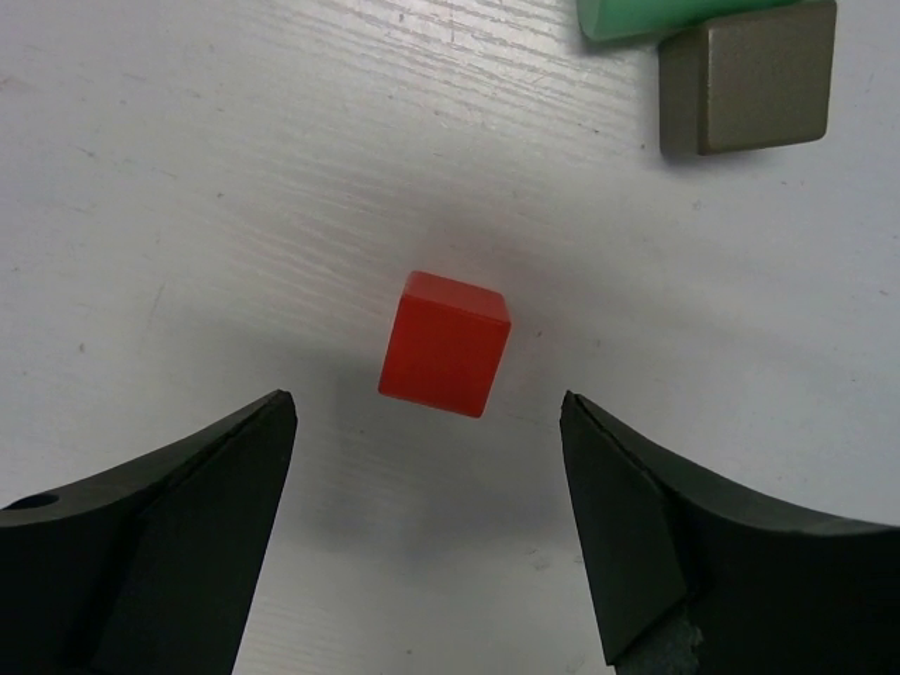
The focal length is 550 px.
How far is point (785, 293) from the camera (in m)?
0.168
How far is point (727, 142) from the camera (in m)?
0.128
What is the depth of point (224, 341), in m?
0.178
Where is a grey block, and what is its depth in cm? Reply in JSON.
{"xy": [748, 82], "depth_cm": 12.3}
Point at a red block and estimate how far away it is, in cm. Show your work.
Pixel: (443, 345)
Edge pixels: (391, 329), (501, 359)
Size in pixels = √((501 − 391)² + (359 − 329)²) = 114 px
Real size ≈ 3.0 cm
Depth = focal length × real size / size in pixels = 550 × 3.0 / 114 = 14.5 cm
